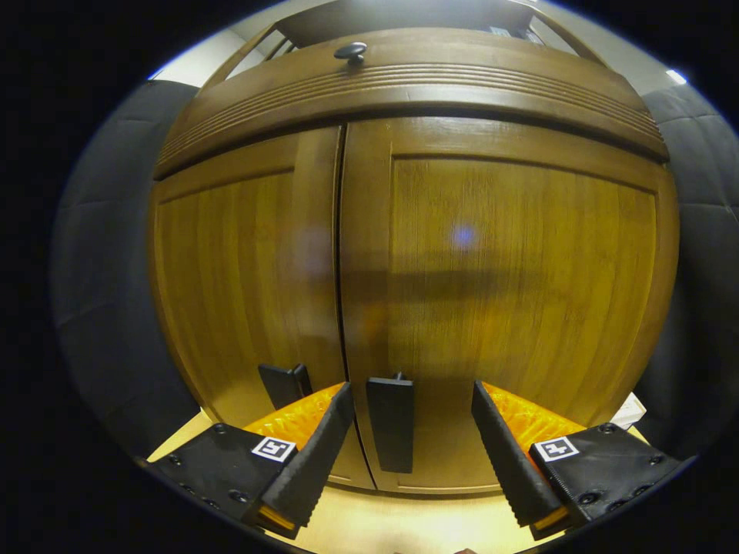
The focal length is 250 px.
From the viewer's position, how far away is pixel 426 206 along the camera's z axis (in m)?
0.136

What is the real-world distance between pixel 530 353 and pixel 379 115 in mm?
213

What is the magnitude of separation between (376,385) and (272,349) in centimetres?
10.0

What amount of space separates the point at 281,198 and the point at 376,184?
69 millimetres

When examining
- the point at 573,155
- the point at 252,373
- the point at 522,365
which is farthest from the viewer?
the point at 252,373

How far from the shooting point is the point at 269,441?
0.230 ft

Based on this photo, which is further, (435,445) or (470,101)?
(435,445)

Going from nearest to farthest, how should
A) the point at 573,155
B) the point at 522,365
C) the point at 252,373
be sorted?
the point at 573,155 → the point at 522,365 → the point at 252,373

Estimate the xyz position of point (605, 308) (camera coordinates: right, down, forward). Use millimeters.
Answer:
(167, 25, 116)

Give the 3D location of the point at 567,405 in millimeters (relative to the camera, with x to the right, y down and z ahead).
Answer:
(173, 136, 140)

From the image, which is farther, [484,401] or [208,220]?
[208,220]

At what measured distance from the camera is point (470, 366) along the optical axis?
6.03 inches

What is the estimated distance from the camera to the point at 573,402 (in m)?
0.138

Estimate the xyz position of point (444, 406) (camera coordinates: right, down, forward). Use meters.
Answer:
(0.056, 0.120, 0.168)

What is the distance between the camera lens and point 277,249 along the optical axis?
170 millimetres

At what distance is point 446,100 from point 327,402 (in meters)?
0.223

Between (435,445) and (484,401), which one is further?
(435,445)

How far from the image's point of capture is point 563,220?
0.373ft

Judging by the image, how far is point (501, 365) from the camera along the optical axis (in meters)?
0.147

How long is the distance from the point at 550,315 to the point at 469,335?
59 mm

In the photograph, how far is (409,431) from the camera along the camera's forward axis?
0.156 meters

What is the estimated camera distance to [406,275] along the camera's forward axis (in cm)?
14.9

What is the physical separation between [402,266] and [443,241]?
0.030 metres
